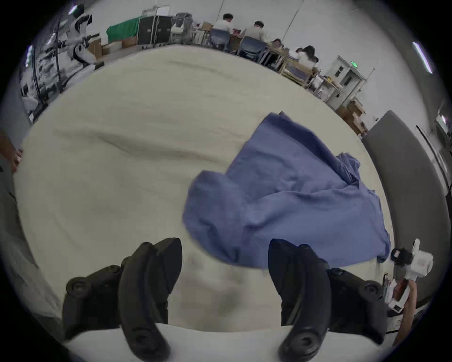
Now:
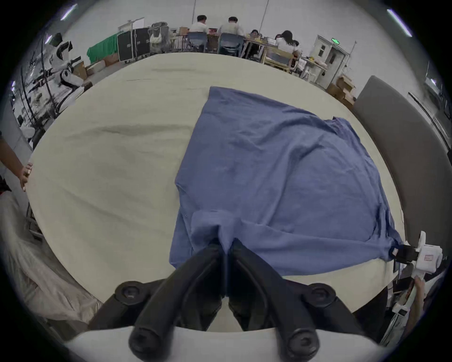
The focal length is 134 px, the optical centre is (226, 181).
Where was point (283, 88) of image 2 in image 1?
[308, 114]
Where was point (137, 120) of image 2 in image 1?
[146, 133]
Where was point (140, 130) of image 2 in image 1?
[150, 152]
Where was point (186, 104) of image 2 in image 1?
[210, 121]
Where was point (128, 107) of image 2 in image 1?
[136, 110]
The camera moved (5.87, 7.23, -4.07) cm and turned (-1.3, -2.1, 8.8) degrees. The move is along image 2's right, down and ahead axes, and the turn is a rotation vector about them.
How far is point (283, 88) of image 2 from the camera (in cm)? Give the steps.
Same point in image 1: (308, 114)
Lens distortion: too large to triangulate
Depth by eye ≈ 48.5 cm
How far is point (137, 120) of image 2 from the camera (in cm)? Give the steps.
Same point in image 1: (146, 133)
Lens distortion: too large to triangulate
Depth by eye ≈ 23.9 cm
